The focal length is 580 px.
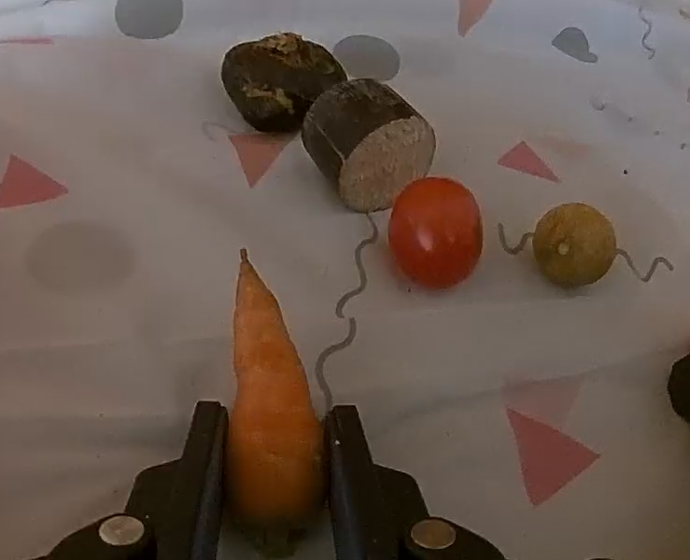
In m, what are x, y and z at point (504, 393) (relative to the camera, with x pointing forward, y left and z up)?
(0.139, -0.041, -0.028)

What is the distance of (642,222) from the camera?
201 millimetres

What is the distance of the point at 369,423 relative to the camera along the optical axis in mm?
126

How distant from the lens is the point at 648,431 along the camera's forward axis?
0.452 ft

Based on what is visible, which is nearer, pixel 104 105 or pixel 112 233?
pixel 112 233

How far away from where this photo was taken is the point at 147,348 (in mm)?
128

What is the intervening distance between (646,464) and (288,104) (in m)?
0.16

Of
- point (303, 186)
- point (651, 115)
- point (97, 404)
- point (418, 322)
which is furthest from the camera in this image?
point (651, 115)

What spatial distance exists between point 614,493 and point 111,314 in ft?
0.43

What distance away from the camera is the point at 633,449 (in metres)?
0.13

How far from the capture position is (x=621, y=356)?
0.15 m

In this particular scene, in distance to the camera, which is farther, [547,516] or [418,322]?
[418,322]

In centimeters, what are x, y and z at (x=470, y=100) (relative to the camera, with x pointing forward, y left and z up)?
(23.5, -5.5, 7.6)

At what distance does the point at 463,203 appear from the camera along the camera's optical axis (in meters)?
0.15

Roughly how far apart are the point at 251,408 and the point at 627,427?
100 mm

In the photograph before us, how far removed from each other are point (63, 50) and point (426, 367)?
0.19 m

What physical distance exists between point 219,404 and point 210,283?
0.136 feet

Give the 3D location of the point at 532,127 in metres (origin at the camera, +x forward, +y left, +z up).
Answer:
(0.231, -0.082, 0.064)

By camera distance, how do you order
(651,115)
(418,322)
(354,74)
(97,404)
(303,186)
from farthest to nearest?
(651,115)
(354,74)
(303,186)
(418,322)
(97,404)

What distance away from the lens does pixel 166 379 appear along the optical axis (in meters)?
0.12

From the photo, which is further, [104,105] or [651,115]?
[651,115]

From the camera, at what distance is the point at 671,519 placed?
0.392 feet

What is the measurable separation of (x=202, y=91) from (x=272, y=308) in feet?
0.37
